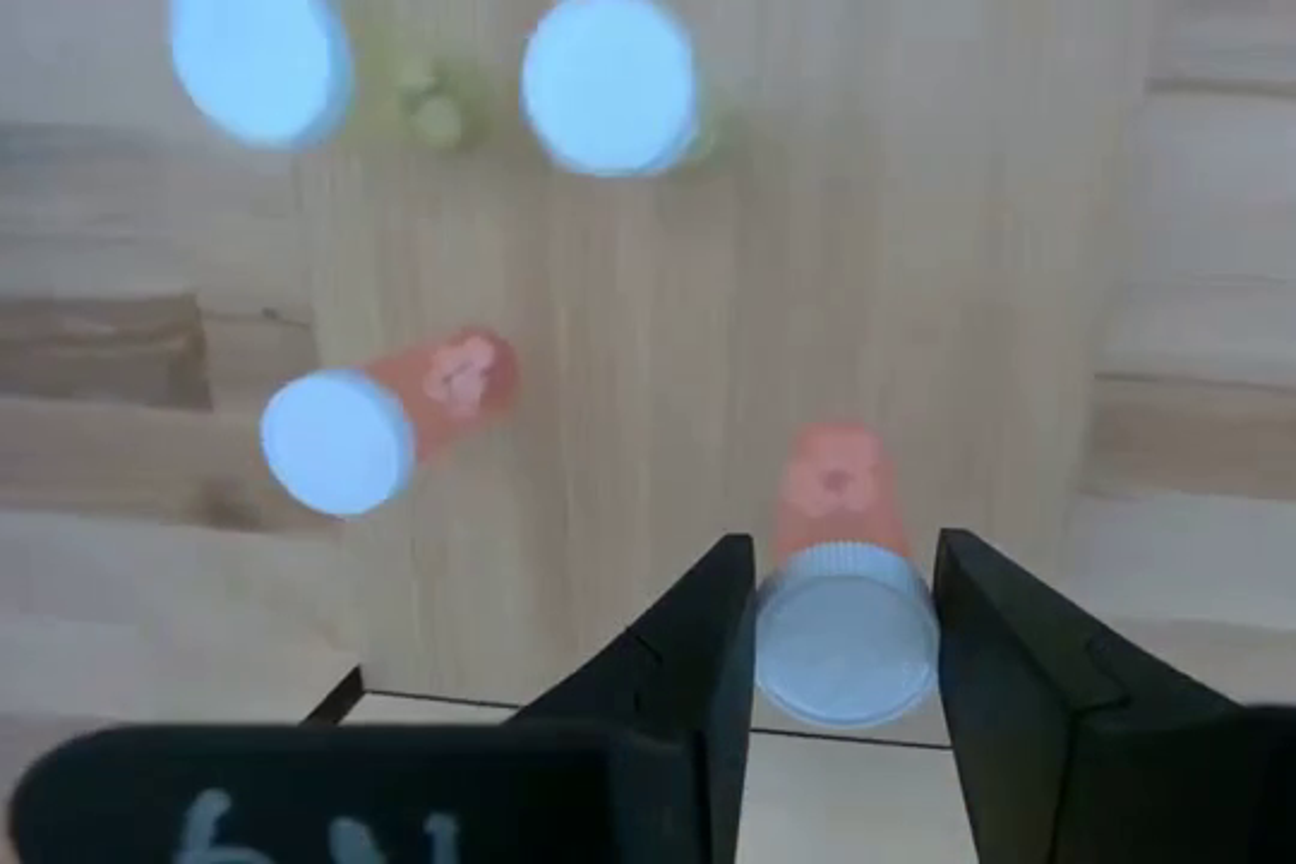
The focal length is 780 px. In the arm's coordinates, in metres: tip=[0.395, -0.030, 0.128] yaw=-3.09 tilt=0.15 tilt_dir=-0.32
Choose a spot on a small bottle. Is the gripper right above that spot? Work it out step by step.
Small bottle: pixel (356, 423)
Where the gripper would land: (831, 569)
Error right in the picture: about -0.087 m
Error up in the picture: about 0.011 m
Picture right, in the arm's axes = (cos(yaw), sin(yaw)) = (cos(-3.09), sin(-3.09)) = (-0.999, -0.052)
Picture up, in the arm's axes = (-sin(yaw), cos(yaw)) = (0.052, -0.999)
Move = error right * picture right + error up * picture up = -0.087 * (-0.999, -0.052) + 0.011 * (0.052, -0.999) = (0.087, -0.006) m
Goal = tip + move = (0.395, -0.030) + (0.087, -0.006) = (0.482, -0.036) m
Length of the move = sqrt(0.087^2 + (-0.006)^2) = 0.087 m
Lined up (within 0.02 m)? 0.087 >= 0.02, so no
